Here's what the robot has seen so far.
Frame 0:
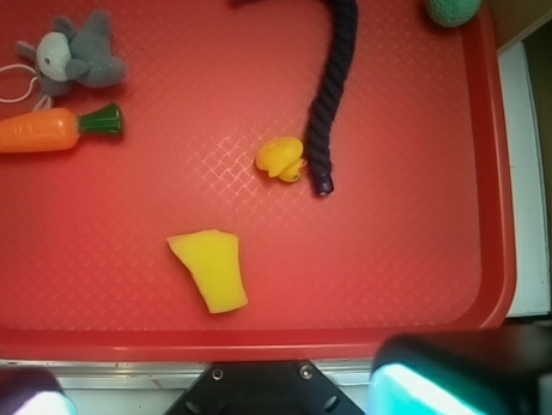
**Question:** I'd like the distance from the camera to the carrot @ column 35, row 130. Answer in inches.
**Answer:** 10.1 inches

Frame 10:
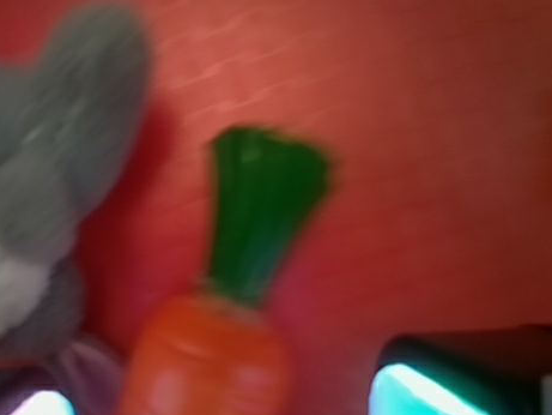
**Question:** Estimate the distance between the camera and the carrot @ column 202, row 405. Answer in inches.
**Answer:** 2.8 inches

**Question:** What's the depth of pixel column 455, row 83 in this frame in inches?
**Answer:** 4.0 inches

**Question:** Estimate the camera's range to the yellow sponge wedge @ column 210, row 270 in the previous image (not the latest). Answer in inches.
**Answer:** 10.5 inches

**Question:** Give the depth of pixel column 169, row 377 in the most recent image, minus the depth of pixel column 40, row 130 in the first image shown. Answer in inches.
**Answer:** -7.4 inches

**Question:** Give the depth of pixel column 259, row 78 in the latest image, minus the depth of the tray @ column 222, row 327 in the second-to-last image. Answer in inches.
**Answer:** -6.9 inches

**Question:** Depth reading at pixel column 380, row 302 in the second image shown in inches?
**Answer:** 4.1 inches

